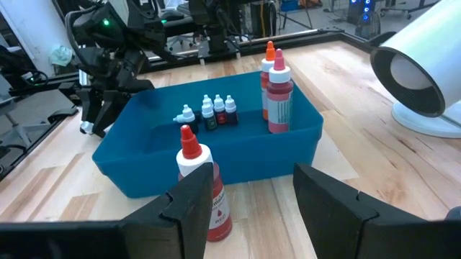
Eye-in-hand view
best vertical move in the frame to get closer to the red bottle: down
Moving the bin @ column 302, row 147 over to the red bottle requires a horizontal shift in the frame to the left.
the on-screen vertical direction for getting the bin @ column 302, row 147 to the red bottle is down
